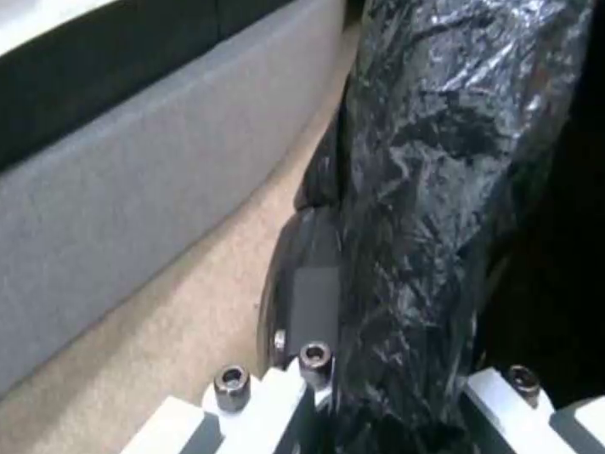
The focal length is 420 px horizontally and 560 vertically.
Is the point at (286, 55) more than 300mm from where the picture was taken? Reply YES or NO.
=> YES
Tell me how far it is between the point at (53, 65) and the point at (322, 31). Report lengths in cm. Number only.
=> 56.5
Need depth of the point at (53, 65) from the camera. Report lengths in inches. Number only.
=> 14.9
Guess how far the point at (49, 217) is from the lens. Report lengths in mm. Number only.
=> 422
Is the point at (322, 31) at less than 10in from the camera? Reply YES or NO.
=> NO
